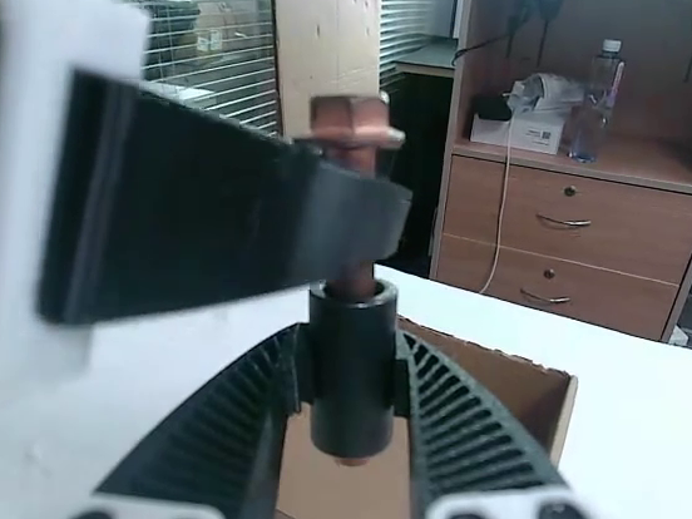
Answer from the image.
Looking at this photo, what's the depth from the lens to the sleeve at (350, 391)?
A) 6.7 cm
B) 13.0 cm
B)
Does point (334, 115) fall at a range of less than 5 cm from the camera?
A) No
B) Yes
A)
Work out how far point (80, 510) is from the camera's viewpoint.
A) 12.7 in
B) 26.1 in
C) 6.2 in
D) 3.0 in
D)
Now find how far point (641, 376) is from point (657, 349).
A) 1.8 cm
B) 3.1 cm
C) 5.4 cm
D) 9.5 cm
C)
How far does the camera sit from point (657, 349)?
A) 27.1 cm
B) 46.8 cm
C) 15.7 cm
B)
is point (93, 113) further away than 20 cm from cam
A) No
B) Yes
A)
